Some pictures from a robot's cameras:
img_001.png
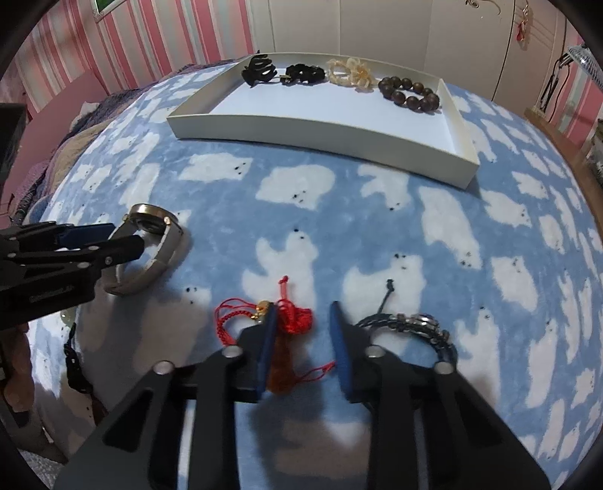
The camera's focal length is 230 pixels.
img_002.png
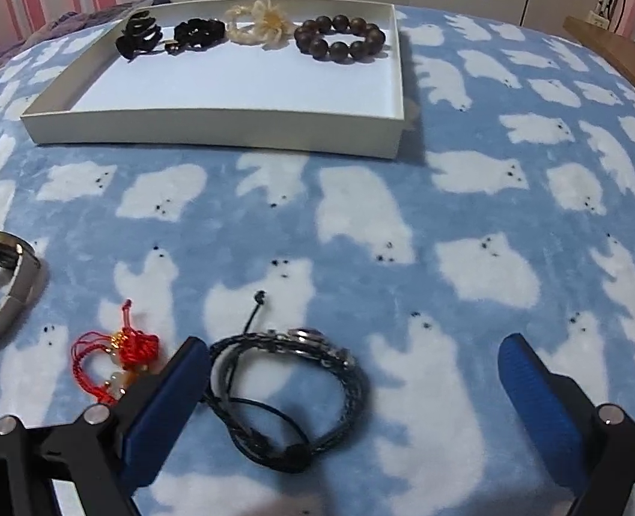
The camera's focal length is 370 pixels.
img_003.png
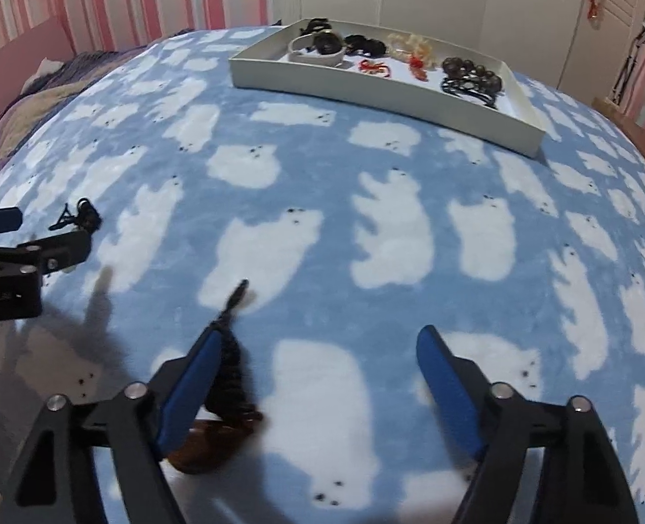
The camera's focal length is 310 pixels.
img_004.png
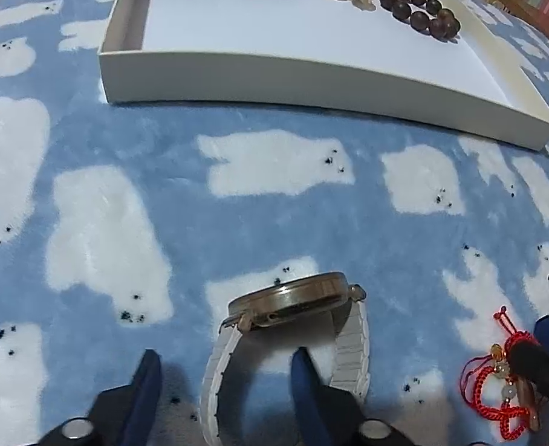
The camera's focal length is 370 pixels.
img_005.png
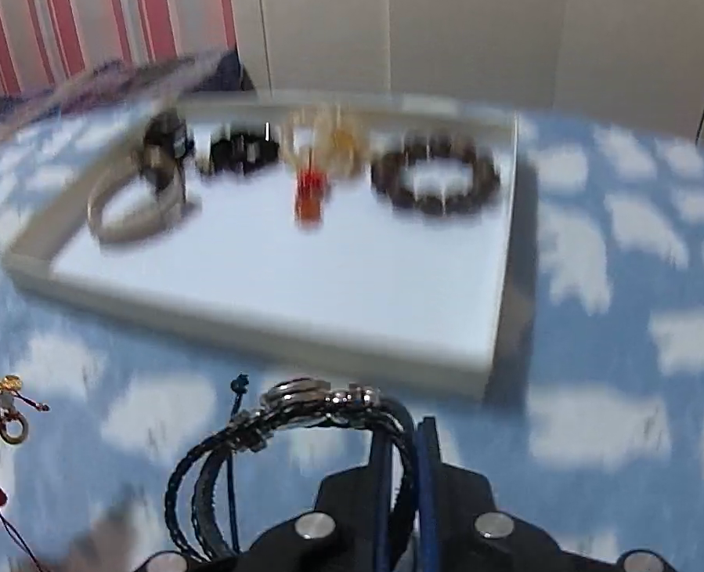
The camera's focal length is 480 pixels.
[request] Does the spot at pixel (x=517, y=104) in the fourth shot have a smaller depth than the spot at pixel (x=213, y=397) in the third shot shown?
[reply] no
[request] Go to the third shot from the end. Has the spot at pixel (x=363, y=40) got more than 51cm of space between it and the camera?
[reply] no
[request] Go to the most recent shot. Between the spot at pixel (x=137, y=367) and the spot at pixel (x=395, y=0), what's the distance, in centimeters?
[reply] about 102.5cm
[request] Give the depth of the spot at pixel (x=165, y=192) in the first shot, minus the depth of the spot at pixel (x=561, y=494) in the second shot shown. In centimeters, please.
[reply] 7.0cm
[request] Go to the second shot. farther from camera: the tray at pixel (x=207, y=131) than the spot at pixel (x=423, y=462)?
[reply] yes
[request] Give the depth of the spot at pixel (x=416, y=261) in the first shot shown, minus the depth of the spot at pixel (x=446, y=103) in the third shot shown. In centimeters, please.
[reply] -8.6cm
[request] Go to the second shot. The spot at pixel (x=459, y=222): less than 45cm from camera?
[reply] yes
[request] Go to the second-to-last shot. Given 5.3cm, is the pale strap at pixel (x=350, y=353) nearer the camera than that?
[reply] no
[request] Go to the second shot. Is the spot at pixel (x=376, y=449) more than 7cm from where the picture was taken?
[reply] yes
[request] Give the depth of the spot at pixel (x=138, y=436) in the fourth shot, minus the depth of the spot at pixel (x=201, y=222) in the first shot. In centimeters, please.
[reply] -9.5cm
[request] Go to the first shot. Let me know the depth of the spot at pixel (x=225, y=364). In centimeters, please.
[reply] about 6.9cm
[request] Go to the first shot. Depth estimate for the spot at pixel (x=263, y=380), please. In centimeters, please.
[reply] about 7.0cm
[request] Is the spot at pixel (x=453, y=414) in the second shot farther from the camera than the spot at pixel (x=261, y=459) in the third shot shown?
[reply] yes
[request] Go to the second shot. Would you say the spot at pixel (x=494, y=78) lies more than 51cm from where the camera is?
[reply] no
